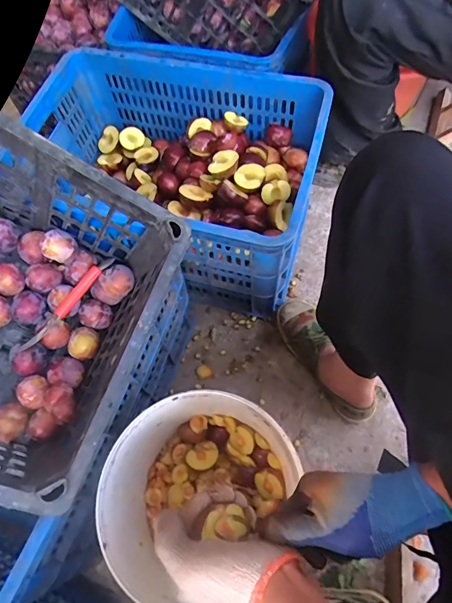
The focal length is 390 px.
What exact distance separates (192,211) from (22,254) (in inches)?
11.79

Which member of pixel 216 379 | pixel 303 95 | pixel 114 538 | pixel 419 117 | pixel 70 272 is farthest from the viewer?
pixel 419 117

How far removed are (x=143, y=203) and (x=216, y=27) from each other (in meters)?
0.558

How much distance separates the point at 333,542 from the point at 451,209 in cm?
30.5

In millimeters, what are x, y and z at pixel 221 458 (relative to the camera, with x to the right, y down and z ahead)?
(-8, 265, 663)

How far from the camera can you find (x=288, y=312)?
80.3 centimetres

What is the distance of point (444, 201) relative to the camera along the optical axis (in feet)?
1.156

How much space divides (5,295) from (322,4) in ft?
2.077

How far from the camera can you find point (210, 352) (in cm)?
81.9

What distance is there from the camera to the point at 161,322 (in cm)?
65.1

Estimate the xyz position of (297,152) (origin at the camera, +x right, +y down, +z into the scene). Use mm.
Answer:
(139, -291, 767)

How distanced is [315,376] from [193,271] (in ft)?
1.012

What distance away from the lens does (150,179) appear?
84.6cm

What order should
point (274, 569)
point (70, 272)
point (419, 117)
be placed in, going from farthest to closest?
point (419, 117)
point (70, 272)
point (274, 569)

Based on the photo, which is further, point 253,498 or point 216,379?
point 216,379

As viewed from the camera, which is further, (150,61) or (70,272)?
(150,61)

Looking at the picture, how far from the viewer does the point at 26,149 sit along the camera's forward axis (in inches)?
16.74

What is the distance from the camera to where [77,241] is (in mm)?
604

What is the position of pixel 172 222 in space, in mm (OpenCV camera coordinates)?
(-64, -94, 468)

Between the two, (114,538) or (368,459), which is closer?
(114,538)

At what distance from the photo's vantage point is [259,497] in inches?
24.35

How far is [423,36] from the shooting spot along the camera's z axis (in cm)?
57.8
